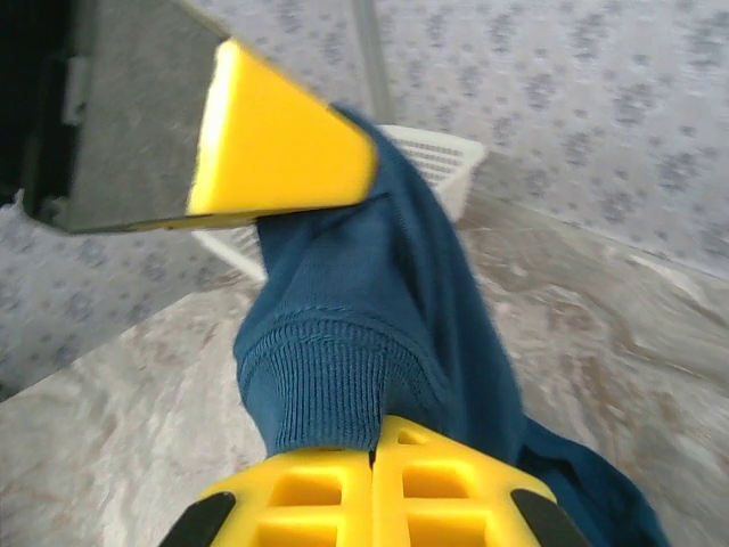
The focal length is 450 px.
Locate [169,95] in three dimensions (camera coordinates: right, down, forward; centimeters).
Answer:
(-4.0, -3.6, 9.0)

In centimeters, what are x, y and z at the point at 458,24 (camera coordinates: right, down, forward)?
(12.5, -33.7, 59.6)

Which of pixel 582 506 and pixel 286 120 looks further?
pixel 582 506

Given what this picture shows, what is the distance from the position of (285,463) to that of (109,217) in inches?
2.67

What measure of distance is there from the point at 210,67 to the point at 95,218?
4.4 centimetres

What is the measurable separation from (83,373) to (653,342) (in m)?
0.668

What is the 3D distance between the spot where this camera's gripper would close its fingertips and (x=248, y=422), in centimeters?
40.5

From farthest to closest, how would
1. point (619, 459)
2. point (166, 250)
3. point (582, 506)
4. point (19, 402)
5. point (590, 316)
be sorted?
point (166, 250)
point (19, 402)
point (590, 316)
point (619, 459)
point (582, 506)

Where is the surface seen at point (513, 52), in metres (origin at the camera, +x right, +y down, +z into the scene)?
(0.184, -0.277, 0.553)

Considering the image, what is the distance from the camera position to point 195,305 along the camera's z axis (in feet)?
2.078

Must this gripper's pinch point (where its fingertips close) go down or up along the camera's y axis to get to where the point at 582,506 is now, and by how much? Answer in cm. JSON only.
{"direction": "down", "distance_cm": 12.3}

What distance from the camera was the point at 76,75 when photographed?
10.3cm

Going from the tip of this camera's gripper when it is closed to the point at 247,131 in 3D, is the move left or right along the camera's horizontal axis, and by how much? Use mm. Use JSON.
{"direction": "left", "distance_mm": 24}

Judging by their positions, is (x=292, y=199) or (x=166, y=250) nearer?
(x=292, y=199)

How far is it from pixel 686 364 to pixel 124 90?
0.483 metres

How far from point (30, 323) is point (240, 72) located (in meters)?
0.692

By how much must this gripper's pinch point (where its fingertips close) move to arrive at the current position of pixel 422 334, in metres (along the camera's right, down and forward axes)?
(0.011, -0.022, 0.004)

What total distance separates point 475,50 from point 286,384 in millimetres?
628

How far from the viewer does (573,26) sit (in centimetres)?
47.9

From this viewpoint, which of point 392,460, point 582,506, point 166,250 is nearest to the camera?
point 392,460

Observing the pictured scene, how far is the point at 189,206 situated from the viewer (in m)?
0.091

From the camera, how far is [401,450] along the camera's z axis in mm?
75

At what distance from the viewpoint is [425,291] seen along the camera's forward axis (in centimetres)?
10.8

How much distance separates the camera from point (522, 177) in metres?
0.647

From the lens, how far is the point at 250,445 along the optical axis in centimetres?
43.9

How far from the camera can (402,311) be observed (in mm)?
95

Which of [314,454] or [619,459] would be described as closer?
[314,454]
